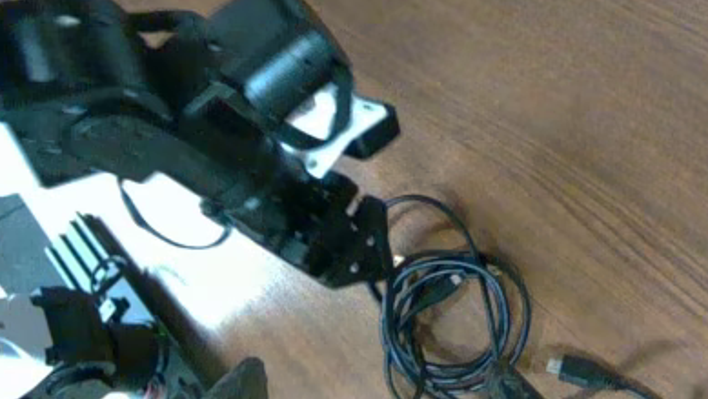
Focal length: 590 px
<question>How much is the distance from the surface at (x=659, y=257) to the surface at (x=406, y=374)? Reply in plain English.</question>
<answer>Straight-line distance, the surface at (x=659, y=257) to the surface at (x=406, y=374): 21.8 cm.</answer>
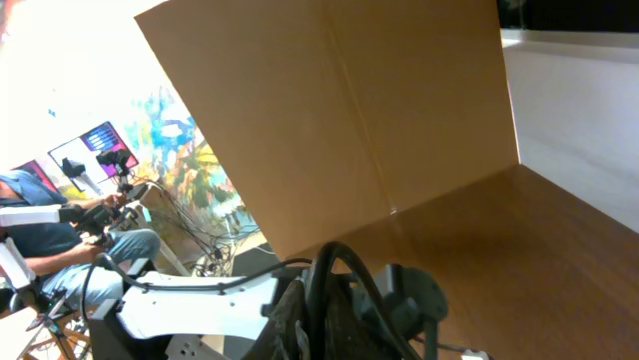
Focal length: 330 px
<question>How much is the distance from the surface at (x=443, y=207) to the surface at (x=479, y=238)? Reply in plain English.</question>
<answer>Straight-line distance, the surface at (x=443, y=207) to the surface at (x=479, y=238): 16.8 cm.</answer>
